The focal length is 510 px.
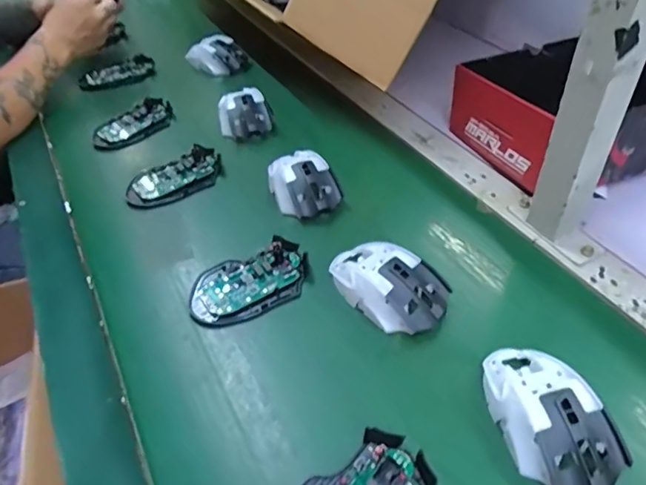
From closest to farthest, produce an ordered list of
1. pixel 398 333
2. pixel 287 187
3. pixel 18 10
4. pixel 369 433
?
pixel 369 433 < pixel 398 333 < pixel 287 187 < pixel 18 10

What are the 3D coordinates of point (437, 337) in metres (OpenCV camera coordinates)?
(0.099, 0.082, 0.442)

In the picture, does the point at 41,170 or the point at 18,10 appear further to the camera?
the point at 18,10

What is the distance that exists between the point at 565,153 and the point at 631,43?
0.332ft

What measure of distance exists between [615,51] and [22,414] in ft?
2.734

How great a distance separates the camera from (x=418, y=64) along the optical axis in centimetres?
82.3

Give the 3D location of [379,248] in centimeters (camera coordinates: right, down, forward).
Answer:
(5.2, 0.6, 46.8)

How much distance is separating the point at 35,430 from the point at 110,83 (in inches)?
20.20

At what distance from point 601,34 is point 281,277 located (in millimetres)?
324

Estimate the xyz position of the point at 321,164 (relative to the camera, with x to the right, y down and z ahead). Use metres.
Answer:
(-0.002, -0.086, 0.563)

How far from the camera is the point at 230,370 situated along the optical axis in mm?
417

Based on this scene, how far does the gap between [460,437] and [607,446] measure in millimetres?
95

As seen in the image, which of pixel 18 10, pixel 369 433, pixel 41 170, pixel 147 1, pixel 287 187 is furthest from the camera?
pixel 147 1

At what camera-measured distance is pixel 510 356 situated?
40.8 cm

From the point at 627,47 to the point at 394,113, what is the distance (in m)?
0.349

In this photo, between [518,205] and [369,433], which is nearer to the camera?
[369,433]

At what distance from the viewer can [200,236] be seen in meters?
0.538

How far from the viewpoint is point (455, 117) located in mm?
640

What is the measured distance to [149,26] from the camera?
112.8 centimetres

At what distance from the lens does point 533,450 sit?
345 millimetres

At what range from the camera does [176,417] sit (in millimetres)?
399

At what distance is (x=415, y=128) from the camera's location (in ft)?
2.196
